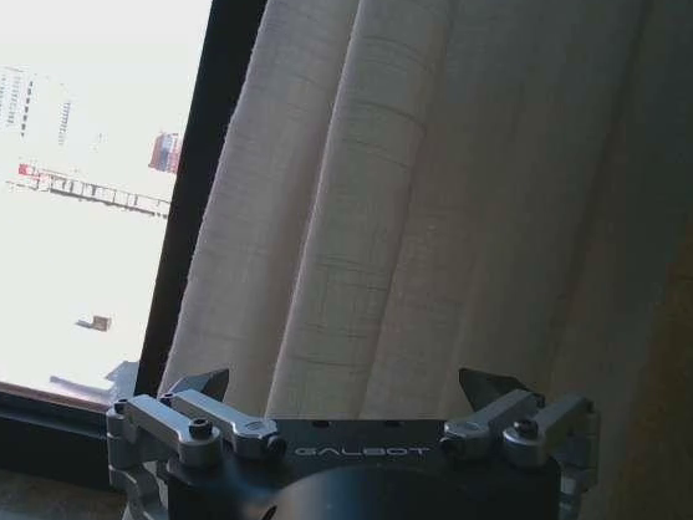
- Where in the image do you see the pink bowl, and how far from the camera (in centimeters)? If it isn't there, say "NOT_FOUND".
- NOT_FOUND
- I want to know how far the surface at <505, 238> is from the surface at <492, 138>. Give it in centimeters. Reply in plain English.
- distance from the surface at <505, 238> to the surface at <492, 138> is roughly 7.5 centimetres
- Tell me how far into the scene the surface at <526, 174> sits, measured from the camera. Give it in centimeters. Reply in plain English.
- From where the picture was taken, the surface at <526, 174> is about 36.4 centimetres away.
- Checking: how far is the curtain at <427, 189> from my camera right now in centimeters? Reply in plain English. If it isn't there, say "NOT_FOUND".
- Relative to the camera, the curtain at <427, 189> sits at a depth of 36.0 centimetres.
